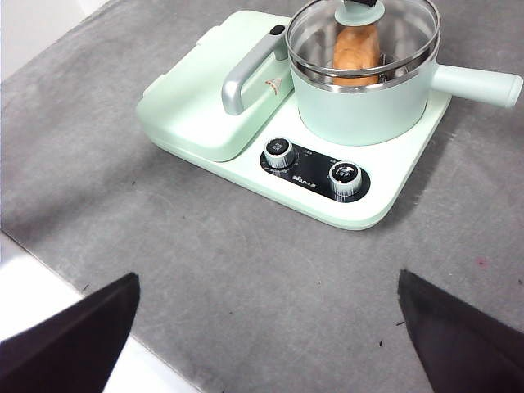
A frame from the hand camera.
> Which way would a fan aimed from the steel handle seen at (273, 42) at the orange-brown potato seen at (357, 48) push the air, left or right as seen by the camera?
right
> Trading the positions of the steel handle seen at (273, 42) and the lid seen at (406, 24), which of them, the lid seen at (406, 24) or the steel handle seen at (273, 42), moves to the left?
the lid
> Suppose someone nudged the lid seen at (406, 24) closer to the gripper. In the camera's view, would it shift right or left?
left
